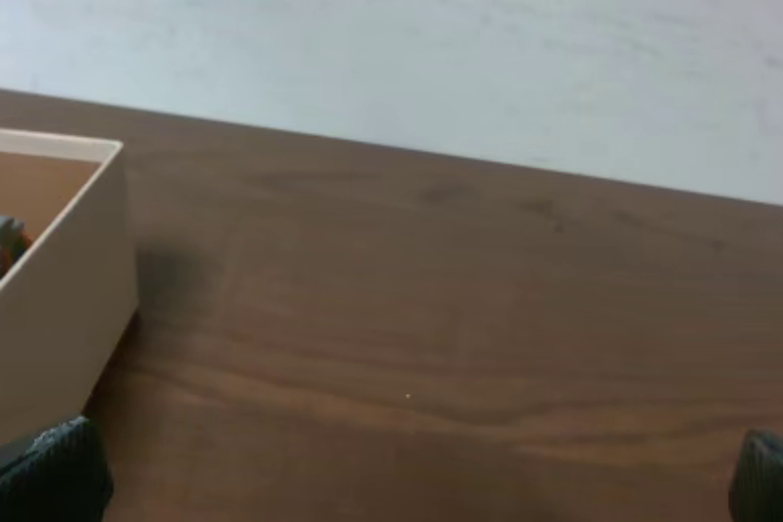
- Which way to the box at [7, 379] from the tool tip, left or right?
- I'd say left.
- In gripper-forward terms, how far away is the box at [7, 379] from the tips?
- The box at [7, 379]: 11.2 cm.
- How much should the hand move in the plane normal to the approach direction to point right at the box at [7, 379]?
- It's 14.0 cm left and 6.7 cm down in the gripper's frame.
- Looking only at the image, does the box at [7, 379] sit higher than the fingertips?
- Yes.
